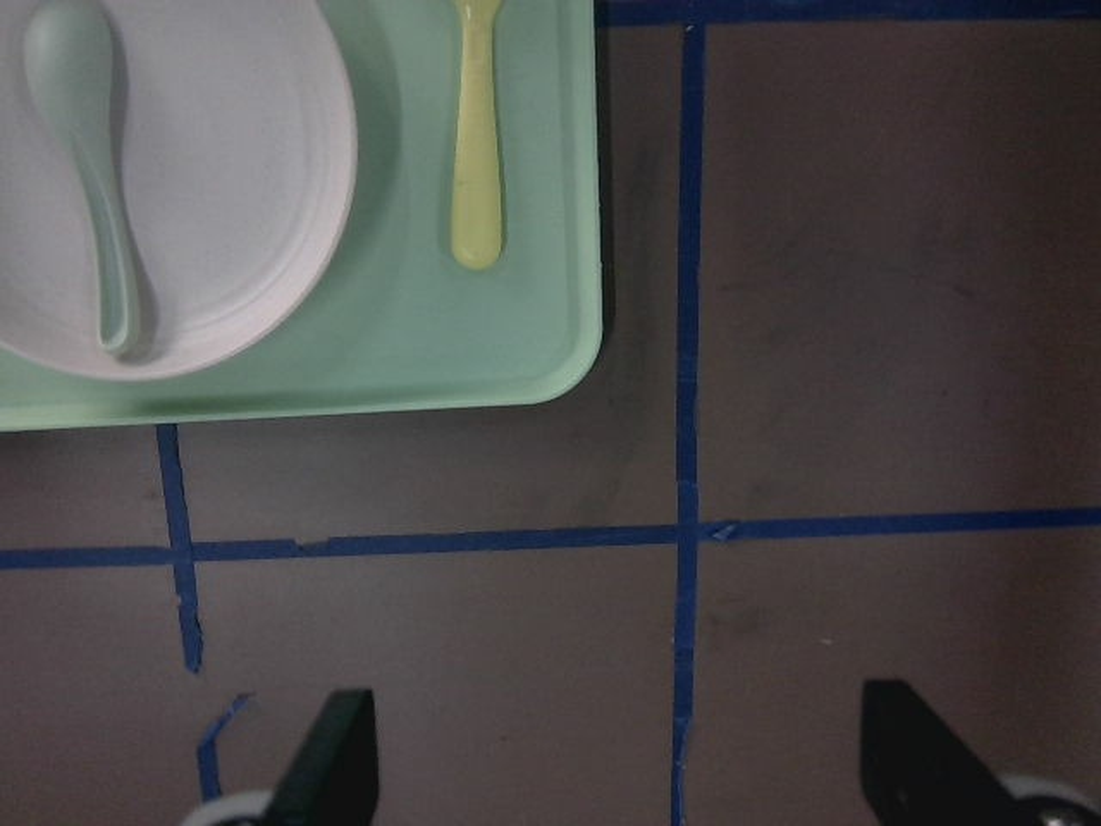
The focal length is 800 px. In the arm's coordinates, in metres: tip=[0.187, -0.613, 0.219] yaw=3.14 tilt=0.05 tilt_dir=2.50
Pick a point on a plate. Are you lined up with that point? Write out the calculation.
Plate: pixel (234, 112)
Spot straight below the gripper: (565, 476)
Error right in the image ≈ -0.137 m
Error up in the image ≈ 0.164 m
Image right, in the arm's axes = (cos(yaw), sin(yaw)) = (cos(3.14), sin(3.14)) = (-1.000, 0.002)
Image up, in the arm's axes = (-sin(yaw), cos(yaw)) = (-0.002, -1.000)
Move = error right · image right + error up · image up = -0.137 · (-1.000, 0.002) + 0.164 · (-0.002, -1.000) = (0.137, -0.164) m
New position = tip + move = (0.187, -0.613) + (0.137, -0.164) = (0.324, -0.777) m
Distance to move = √(0.137² + (-0.164)²) = 0.214 m
Lined up (within 0.02 m)? 0.214 ≥ 0.02, so no
